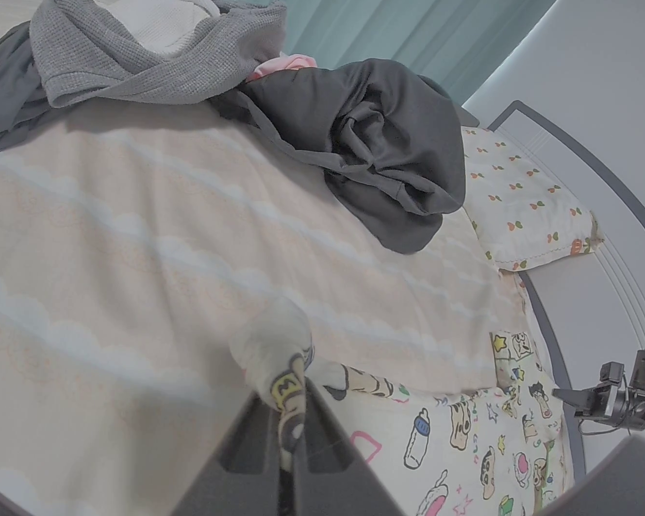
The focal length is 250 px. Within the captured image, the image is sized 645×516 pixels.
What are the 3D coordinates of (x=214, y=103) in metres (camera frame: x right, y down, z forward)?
(-0.127, -0.189, 0.254)

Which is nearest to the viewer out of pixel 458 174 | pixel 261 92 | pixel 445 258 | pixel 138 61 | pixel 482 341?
pixel 138 61

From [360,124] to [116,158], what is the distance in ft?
0.698

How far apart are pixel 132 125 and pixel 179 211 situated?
110 millimetres

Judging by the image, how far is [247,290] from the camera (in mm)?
156

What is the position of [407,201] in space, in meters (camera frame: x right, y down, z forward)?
(0.083, -0.053, 0.237)

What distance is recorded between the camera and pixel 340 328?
185 millimetres

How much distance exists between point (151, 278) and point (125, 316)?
1.04 inches

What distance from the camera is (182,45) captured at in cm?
17.0

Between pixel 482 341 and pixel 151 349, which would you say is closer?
pixel 151 349

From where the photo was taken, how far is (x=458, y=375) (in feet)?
0.769

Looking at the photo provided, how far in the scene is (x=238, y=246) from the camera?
0.171 metres

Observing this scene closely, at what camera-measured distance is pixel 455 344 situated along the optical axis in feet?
0.862

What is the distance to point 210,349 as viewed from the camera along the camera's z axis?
121 millimetres

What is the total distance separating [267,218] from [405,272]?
0.548 feet

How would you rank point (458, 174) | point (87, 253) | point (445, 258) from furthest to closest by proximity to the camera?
point (445, 258), point (458, 174), point (87, 253)

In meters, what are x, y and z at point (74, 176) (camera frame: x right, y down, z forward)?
(-0.164, -0.054, 0.114)

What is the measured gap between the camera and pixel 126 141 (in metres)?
0.156

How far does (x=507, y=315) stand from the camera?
1.439ft

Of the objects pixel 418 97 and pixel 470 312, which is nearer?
pixel 418 97

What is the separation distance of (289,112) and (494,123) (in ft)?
4.070

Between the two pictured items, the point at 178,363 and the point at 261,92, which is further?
the point at 261,92

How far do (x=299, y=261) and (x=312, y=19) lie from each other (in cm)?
119.3
